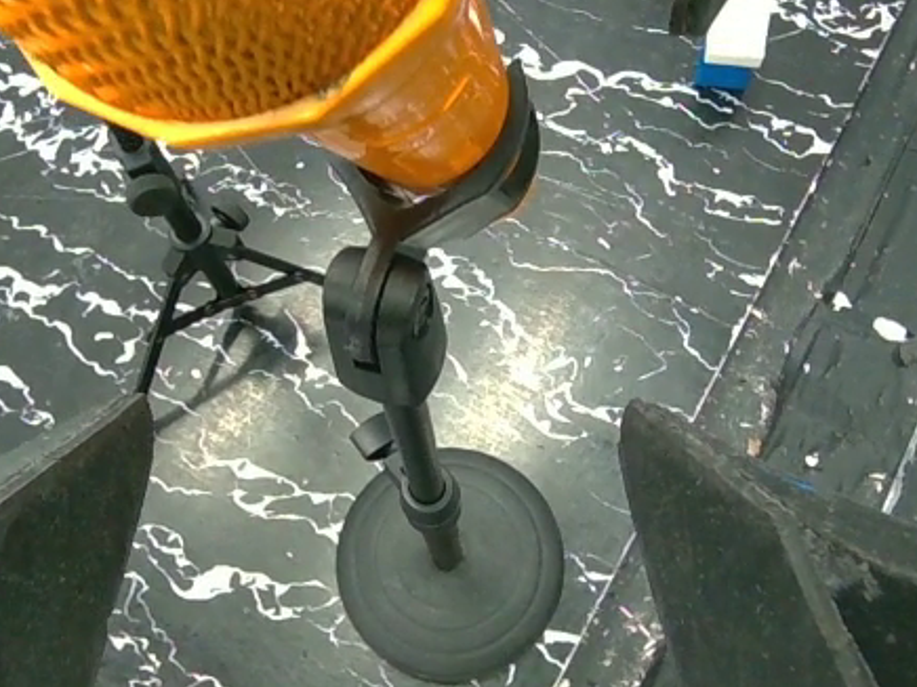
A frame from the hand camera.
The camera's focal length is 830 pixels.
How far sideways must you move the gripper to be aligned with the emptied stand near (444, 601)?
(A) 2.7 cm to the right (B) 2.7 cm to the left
(A) 2.7 cm to the right
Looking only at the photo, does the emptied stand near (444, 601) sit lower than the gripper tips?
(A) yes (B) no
(A) yes
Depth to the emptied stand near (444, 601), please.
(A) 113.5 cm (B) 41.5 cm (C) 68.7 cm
(B) 41.5 cm
